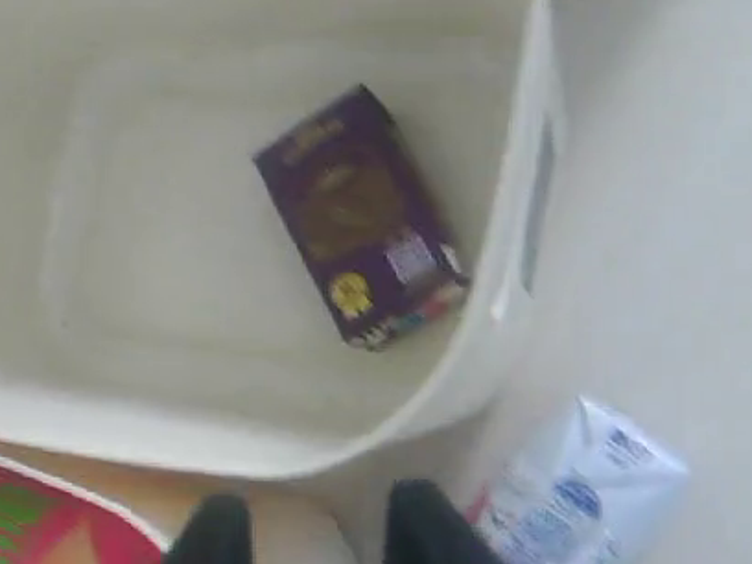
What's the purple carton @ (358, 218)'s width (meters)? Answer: About 0.051 meters across.
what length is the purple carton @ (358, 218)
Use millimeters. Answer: Approximately 87 millimeters.
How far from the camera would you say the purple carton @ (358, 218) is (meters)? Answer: Looks like 0.324 meters.
